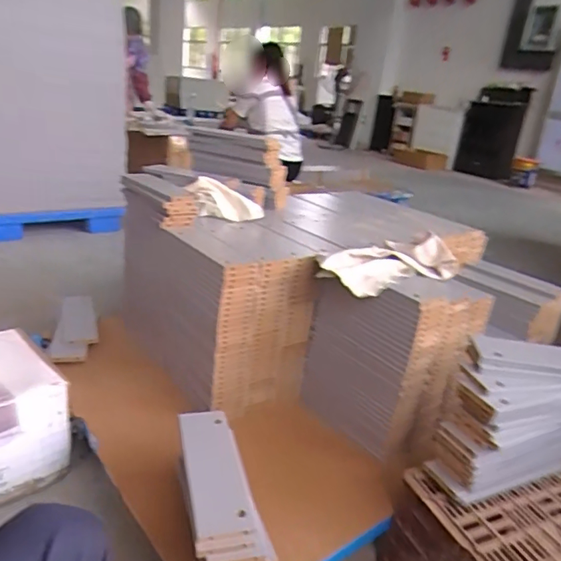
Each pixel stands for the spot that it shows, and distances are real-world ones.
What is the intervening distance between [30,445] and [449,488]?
0.778 metres

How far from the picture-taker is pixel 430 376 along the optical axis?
0.993 meters

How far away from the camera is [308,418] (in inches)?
42.92

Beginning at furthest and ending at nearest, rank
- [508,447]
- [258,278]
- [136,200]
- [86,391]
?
[136,200], [86,391], [258,278], [508,447]

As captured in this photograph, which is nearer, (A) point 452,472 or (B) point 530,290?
(A) point 452,472

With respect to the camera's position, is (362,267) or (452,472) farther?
(362,267)

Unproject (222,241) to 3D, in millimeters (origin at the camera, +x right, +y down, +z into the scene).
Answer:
(-137, -92, 1181)

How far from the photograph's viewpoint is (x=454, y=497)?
814mm

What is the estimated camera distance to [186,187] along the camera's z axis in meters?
1.258

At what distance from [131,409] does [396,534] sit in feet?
1.915

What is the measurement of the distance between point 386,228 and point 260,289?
592 millimetres

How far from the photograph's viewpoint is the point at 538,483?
86.8 cm

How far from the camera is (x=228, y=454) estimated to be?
0.830 meters

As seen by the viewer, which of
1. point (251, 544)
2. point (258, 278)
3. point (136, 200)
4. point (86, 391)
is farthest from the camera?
point (136, 200)

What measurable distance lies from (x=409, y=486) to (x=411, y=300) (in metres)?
0.322

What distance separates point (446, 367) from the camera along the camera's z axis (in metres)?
1.022

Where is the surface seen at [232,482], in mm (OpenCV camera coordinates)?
(-74, 310, 769)

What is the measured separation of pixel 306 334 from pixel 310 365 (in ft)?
0.254

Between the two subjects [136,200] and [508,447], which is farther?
[136,200]

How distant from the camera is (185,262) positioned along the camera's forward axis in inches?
43.19

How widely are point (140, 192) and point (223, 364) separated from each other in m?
0.474

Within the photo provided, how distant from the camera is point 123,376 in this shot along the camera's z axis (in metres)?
1.149

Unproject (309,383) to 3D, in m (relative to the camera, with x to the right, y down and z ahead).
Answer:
(0.067, 0.238, 1.154)
